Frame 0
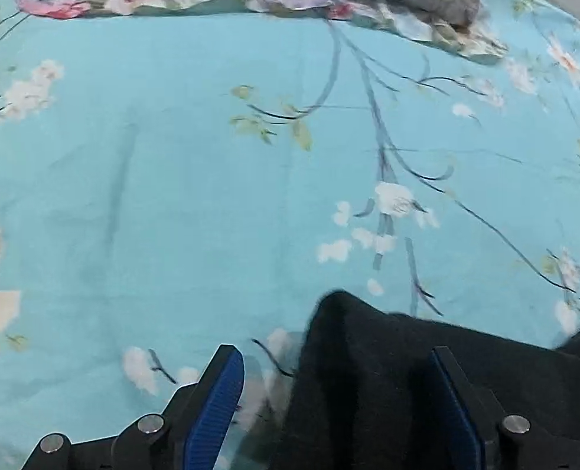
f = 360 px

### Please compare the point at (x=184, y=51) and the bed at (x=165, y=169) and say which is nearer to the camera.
The bed at (x=165, y=169) is nearer.

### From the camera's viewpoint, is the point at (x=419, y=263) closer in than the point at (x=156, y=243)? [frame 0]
Nope

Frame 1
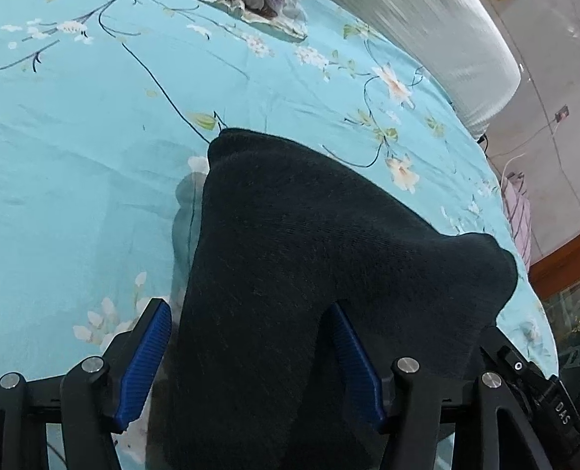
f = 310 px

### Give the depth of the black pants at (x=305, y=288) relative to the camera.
Roughly 0.121 meters.

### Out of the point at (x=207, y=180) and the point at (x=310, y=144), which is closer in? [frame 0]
Looks like the point at (x=207, y=180).

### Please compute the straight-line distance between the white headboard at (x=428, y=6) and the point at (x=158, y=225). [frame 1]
Estimated: 0.696 meters.

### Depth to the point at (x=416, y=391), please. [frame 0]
I'd say 0.113 meters.

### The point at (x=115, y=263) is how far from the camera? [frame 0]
Maybe 0.135 meters.

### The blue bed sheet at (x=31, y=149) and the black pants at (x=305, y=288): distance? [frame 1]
I get 0.152 meters.

